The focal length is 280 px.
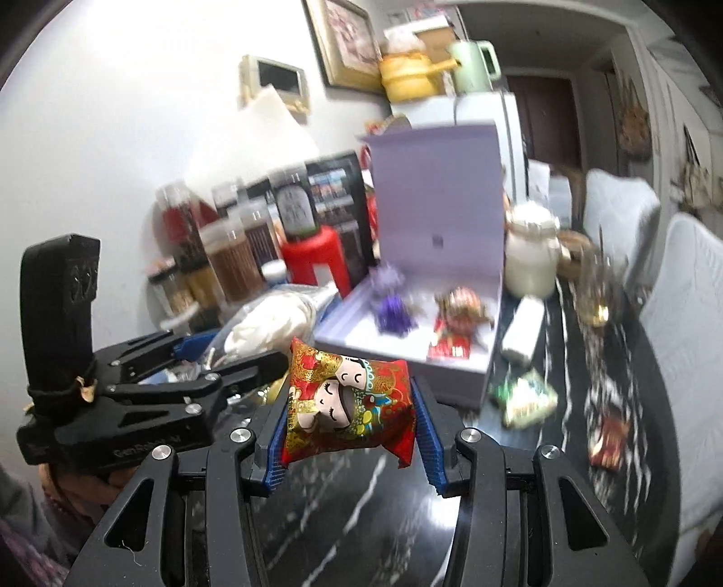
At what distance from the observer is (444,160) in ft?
1.232

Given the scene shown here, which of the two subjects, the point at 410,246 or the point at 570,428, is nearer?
the point at 570,428

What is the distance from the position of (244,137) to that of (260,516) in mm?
634

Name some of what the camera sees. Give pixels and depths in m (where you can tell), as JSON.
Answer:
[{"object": "small red packet", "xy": [608, 443]}, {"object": "red pouch", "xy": [348, 407], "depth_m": 0.093}, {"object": "cream pot", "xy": [529, 258], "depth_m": 0.361}, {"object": "white roll", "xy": [524, 330], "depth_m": 0.329}, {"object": "gold-red packet", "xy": [461, 312], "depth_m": 0.342}, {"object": "red container", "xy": [312, 262], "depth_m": 0.402}]

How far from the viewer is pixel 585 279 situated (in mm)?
313

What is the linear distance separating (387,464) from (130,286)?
450 millimetres

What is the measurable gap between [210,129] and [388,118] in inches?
37.18

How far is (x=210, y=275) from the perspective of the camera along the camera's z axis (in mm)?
407

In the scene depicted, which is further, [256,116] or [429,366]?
[256,116]

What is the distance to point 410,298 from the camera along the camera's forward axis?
0.453m

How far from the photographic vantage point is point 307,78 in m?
0.604

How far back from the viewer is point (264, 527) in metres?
0.196

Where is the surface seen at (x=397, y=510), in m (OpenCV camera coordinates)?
(0.037, 0.180, 0.199)

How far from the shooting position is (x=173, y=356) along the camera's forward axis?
16.6 centimetres

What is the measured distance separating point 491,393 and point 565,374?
0.354 feet

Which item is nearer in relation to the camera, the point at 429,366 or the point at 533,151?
the point at 429,366

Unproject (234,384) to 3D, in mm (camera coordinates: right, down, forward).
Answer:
(-60, 38, 125)

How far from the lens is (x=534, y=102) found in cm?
223.3
